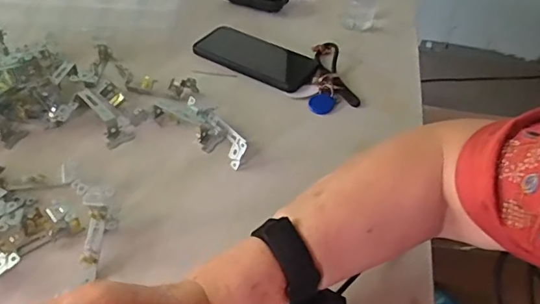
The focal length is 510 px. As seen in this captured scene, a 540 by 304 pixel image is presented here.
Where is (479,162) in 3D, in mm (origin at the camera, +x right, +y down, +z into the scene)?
(143, 7, 347)

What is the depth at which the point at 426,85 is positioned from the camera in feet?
7.230

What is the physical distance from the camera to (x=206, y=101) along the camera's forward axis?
64.7 centimetres

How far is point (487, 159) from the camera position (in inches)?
13.50

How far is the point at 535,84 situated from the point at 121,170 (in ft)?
7.639

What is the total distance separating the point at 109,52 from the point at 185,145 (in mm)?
202

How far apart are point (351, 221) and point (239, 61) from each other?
411 mm

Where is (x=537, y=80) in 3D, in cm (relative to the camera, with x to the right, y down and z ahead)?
(124.2, -33.4, 237.6)

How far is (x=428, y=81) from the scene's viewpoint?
220.4 cm

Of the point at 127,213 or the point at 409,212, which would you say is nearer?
the point at 409,212

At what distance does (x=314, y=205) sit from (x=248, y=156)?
21.1 centimetres

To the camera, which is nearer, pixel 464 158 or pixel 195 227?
pixel 464 158

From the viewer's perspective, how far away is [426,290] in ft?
1.525

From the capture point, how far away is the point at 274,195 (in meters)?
0.551

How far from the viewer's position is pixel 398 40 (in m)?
0.800

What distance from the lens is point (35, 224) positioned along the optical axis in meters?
0.478

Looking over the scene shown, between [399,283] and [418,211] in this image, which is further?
[399,283]

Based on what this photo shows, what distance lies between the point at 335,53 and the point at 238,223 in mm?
333

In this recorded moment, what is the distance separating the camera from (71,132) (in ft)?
1.917

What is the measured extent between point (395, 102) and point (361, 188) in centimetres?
30.7

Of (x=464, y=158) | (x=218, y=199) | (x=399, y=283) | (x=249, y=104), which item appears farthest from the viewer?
(x=249, y=104)

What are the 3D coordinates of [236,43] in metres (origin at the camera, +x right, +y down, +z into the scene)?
(-0.049, -0.158, 0.747)

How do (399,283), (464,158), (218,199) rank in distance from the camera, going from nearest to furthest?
1. (464,158)
2. (399,283)
3. (218,199)
